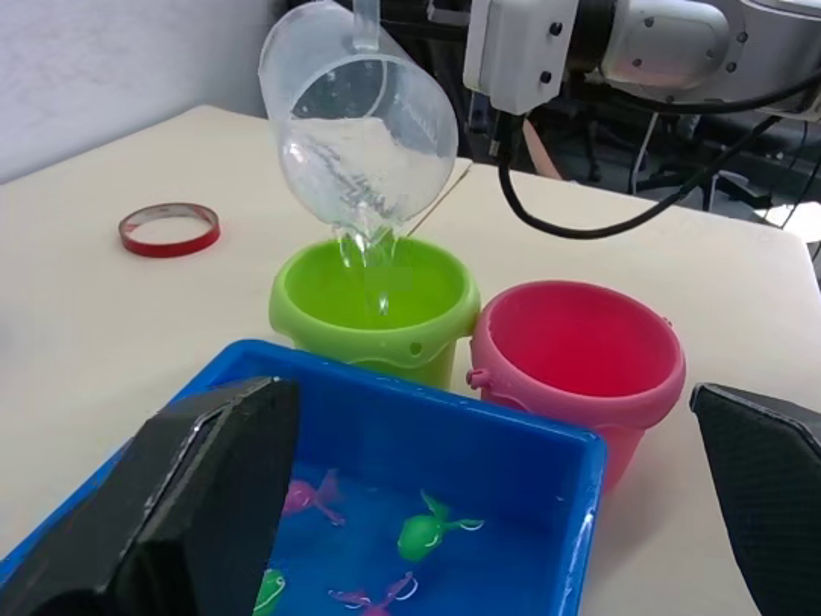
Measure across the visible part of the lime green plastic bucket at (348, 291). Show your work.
Physical size ≈ 10.3 cm
Edges: (280, 273), (472, 325)
Apparent size = √((472 − 280)² + (325 − 273)²) = 199 px
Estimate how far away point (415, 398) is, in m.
0.261
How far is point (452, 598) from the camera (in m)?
0.249
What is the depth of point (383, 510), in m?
0.283
